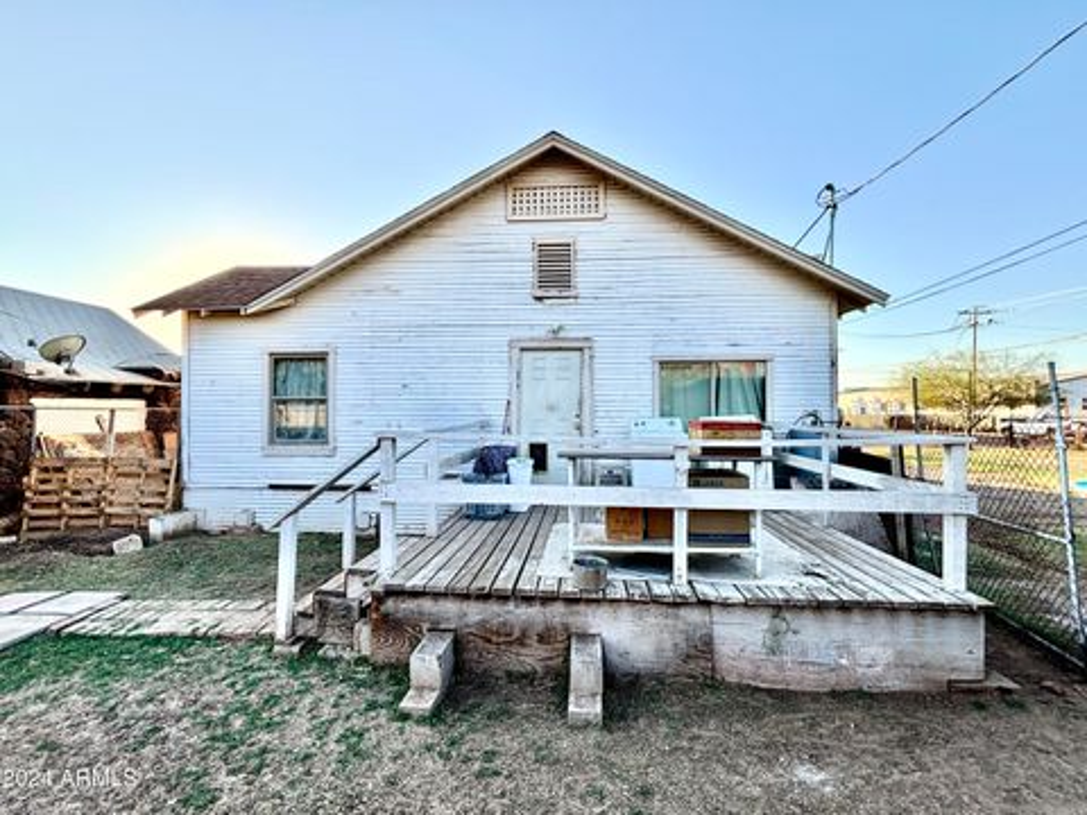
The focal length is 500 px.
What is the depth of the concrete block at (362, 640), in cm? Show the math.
Endpoints: (362, 618), (362, 657)
Actual size ≈ 28.3 cm
Size in pixels = 657 - 618 = 39 px
Distance from the camera = focal length · actual size / size in pixels = 500 · 28.3 / 39 = 362.8 cm
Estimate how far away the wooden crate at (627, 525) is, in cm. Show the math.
Endpoints: (604, 525), (645, 525)
Actual size ≈ 30.3 cm
Size in pixels = 645 - 604 = 41 px
Distance from the camera = focal length · actual size / size in pixels = 500 · 30.3 / 41 = 369.5 cm
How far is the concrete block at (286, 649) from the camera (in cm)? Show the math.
Endpoints: (272, 646), (303, 649)
Actual size ≈ 21.6 cm
Size in pixels = √((303 - 272)² + (649 - 646)²) = 31 px
Distance from the camera = focal length · actual size / size in pixels = 500 · 21.6 / 31 = 348.4 cm
